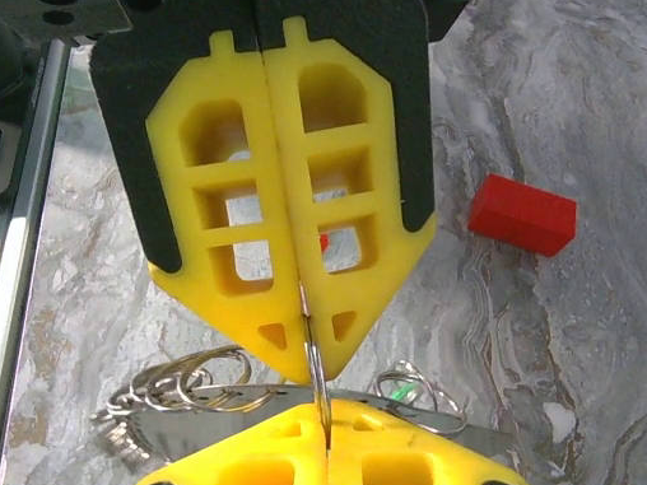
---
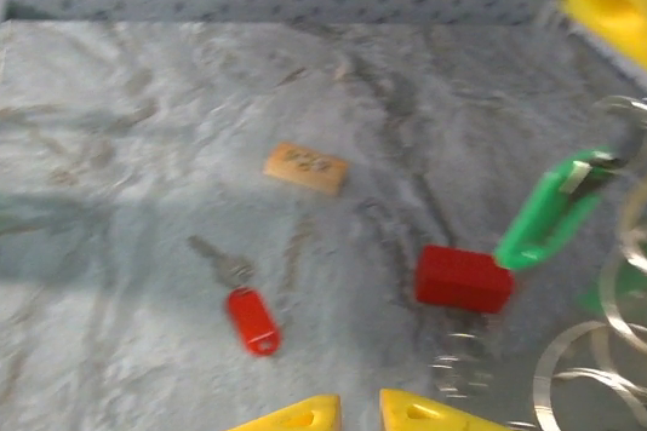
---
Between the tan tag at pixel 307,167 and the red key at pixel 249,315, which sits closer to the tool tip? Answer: The red key.
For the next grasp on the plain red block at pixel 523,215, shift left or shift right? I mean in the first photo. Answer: Right.
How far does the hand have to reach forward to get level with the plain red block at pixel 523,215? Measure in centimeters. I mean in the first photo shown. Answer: About 22 cm.
